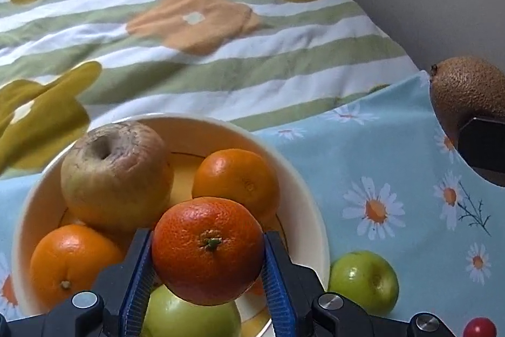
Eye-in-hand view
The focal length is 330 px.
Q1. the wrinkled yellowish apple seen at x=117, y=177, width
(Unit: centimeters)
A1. 6.8 centimeters.

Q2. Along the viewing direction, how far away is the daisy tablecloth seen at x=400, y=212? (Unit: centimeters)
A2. 24.9 centimeters.

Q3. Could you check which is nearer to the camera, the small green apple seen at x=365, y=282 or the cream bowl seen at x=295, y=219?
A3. The small green apple.

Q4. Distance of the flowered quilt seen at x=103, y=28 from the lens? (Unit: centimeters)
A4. 65.9 centimeters.

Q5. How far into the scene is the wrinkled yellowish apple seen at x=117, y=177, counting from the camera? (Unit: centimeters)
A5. 17.4 centimeters.

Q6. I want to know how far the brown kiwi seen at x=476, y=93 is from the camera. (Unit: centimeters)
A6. 8.9 centimeters.

